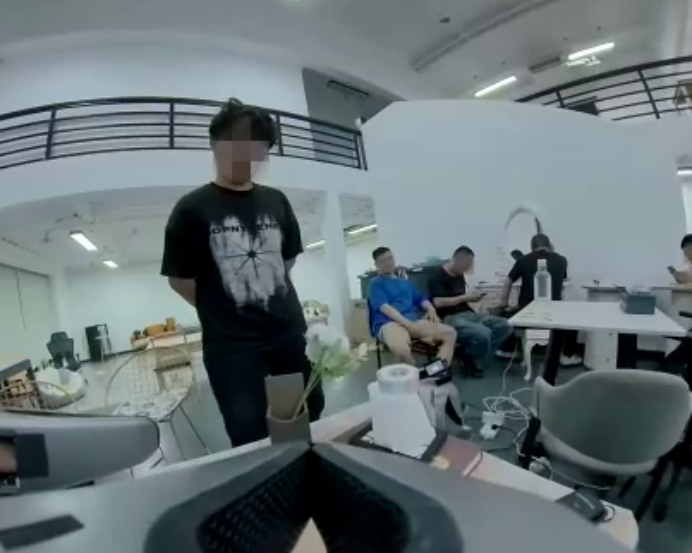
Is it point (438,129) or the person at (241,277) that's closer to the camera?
That's the person at (241,277).
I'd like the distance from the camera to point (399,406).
Somewhere near 0.38 meters.
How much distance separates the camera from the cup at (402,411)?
The camera is 0.38 meters from the cup at (402,411).
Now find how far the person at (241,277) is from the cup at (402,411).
0.58 meters
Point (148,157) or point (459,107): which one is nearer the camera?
Point (148,157) is nearer the lens.
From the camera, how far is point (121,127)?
Roughly 2.17 meters.
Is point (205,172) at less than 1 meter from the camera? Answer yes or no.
No
